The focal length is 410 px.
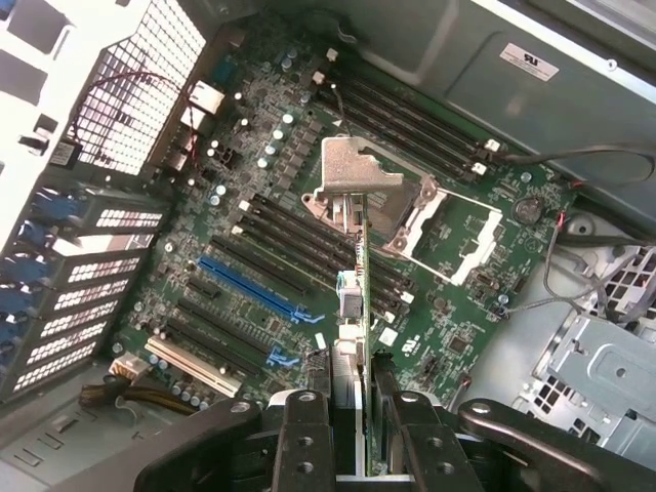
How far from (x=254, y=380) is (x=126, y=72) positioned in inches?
9.78

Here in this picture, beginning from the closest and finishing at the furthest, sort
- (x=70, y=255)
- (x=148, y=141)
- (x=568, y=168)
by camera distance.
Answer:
1. (x=70, y=255)
2. (x=148, y=141)
3. (x=568, y=168)

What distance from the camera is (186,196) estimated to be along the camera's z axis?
33.8 centimetres

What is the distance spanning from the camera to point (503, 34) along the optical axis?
207 millimetres

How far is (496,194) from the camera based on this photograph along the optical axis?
0.327 metres

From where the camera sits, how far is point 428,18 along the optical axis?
232 mm

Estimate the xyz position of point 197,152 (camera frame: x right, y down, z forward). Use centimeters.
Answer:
(-10.6, -8.1, 32.8)

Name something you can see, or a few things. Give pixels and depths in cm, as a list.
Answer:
- motherboard [308, 132]: 32.7 cm

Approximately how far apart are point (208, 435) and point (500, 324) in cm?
31.4

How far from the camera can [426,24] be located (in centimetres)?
23.8

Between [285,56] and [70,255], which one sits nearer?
[70,255]

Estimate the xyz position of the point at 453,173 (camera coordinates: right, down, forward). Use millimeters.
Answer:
(102, -62, 324)

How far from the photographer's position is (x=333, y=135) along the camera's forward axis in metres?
0.329

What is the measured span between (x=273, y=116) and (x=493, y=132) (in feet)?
0.584

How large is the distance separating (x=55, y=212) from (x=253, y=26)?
0.213 m

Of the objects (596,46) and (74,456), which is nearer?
(596,46)

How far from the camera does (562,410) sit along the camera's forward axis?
30.8 cm

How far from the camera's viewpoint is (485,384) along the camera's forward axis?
1.154 feet
